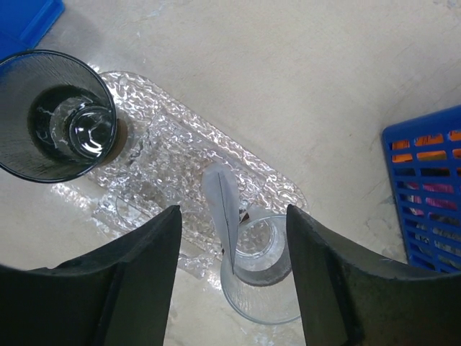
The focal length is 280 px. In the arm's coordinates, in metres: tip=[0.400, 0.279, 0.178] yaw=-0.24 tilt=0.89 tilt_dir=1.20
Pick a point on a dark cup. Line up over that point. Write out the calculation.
Dark cup: pixel (58, 118)
Where the gripper would land: (211, 194)
Error right in the picture ≈ -0.132 m
Error up in the picture ≈ 0.068 m
Picture right, in the arm's axes = (cos(yaw), sin(yaw)) = (cos(-0.24), sin(-0.24)) = (0.971, -0.238)
Picture up, in the arm's axes = (-sin(yaw), cos(yaw)) = (0.238, 0.971)
Move = error right × picture right + error up × picture up = -0.132 × (0.971, -0.238) + 0.068 × (0.238, 0.971) = (-0.112, 0.097) m
Target = tip + move = (0.400, 0.279) + (-0.112, 0.097) = (0.288, 0.376) m
Length of the move = √((-0.112)² + 0.097²) = 0.148 m
Lined up before the move (within 0.02 m)? 0.148 ≥ 0.02, so no
